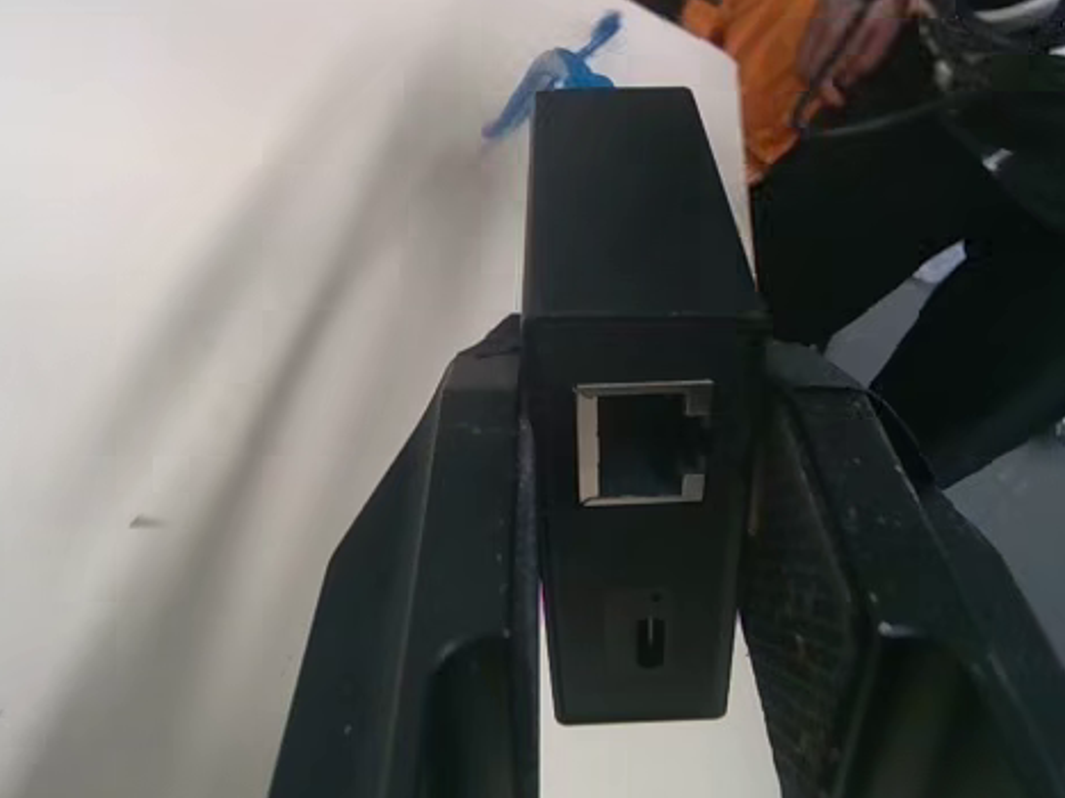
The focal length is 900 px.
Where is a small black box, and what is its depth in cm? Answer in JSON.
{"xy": [641, 308], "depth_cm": 7.7}
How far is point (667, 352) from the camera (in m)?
0.077
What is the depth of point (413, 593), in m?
0.061
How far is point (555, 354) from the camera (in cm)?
7.9
